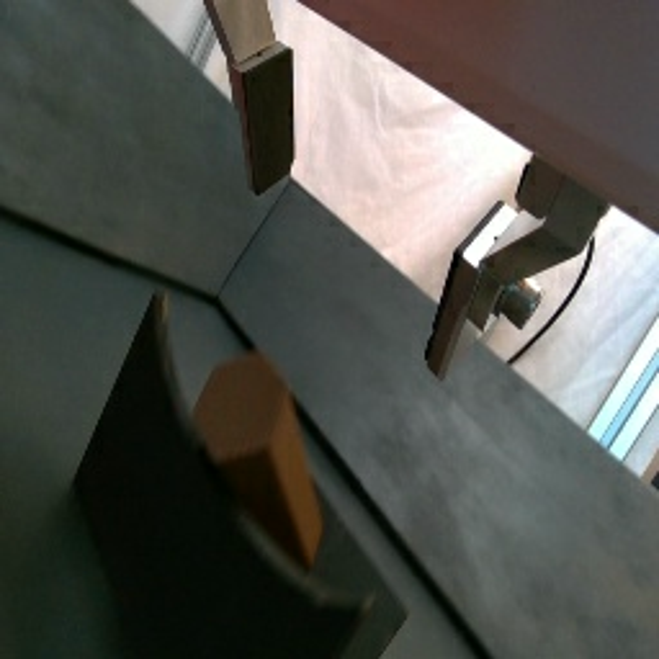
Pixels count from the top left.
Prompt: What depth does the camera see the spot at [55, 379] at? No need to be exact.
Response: I'd estimate 21 centimeters.

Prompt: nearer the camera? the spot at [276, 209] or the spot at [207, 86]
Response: The spot at [207, 86] is closer.

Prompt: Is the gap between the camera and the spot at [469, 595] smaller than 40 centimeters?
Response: yep

